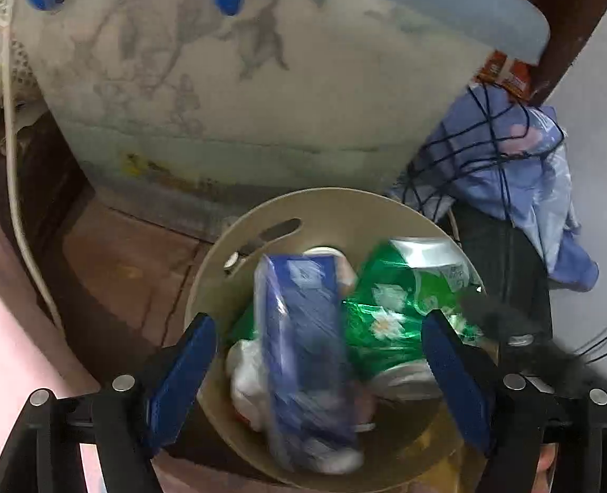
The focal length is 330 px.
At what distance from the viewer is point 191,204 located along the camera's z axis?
340 millimetres

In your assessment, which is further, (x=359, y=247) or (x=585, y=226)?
(x=585, y=226)

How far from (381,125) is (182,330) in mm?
327

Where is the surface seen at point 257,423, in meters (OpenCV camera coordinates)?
(-0.029, 0.105, 0.172)

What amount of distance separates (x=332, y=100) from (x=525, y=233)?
520 millimetres

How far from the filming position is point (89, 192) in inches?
17.08

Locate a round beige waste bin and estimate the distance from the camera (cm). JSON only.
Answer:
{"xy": [223, 282], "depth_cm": 22.2}

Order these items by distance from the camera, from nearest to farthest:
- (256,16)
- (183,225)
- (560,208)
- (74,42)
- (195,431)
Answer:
1. (256,16)
2. (74,42)
3. (195,431)
4. (183,225)
5. (560,208)

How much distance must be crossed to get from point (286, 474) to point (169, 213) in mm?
327

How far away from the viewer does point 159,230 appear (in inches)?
16.97

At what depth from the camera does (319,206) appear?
248 mm

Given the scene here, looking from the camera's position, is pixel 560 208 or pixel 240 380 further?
pixel 560 208

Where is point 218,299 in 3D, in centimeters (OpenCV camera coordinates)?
(-5.9, 3.7, 21.8)

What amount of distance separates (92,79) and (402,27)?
23.7 centimetres

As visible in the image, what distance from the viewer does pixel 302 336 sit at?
16.0 centimetres

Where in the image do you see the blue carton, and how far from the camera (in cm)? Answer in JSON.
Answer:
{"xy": [306, 356], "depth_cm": 15.7}

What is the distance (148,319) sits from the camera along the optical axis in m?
0.374

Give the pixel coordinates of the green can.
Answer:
(403, 303)

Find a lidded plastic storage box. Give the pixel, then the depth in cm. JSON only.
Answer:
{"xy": [250, 92], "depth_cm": 19.1}

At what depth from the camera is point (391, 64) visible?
0.158 metres

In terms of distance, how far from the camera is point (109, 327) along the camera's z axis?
1.173ft
